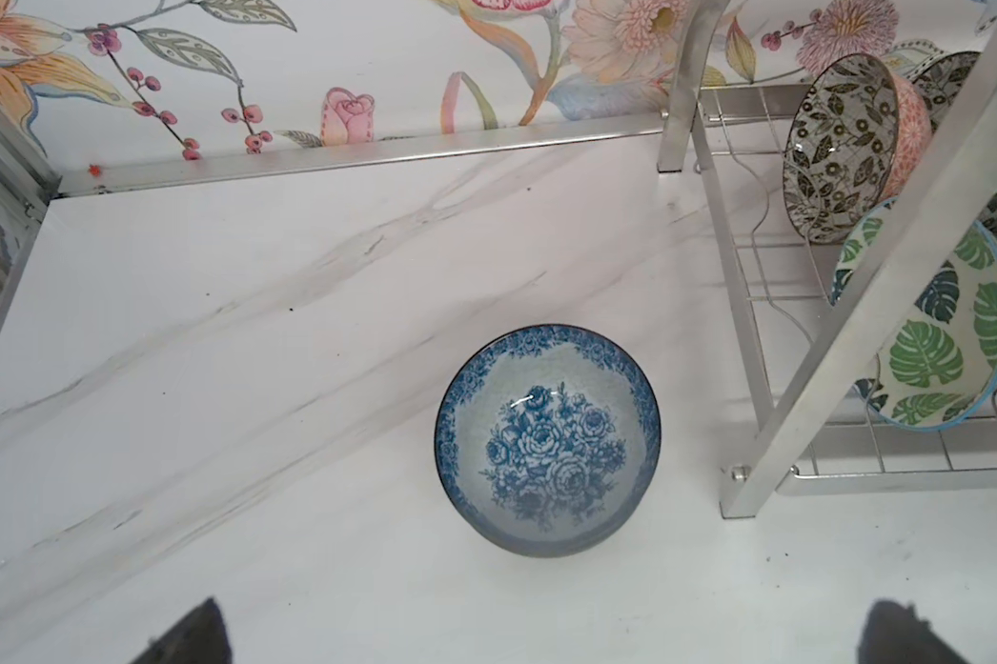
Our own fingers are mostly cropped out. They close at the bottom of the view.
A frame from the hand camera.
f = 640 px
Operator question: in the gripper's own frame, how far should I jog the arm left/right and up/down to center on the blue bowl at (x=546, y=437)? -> left by 0.1 centimetres, down by 16.0 centimetres
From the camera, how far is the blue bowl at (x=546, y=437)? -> 37.7 centimetres
